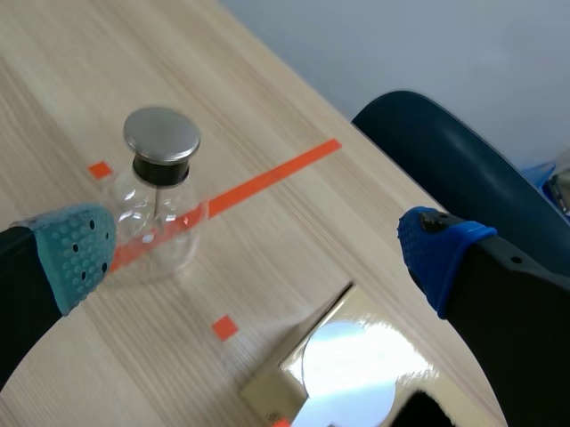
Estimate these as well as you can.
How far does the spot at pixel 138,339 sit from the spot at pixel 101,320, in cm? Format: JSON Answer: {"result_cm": 3.5}
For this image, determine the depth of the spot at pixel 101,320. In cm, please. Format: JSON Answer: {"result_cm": 29.4}
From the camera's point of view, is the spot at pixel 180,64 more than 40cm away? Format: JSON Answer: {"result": true}
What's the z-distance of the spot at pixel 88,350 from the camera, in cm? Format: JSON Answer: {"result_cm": 27.9}
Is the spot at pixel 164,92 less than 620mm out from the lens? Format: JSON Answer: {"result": true}
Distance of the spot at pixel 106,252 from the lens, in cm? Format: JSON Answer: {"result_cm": 10.3}
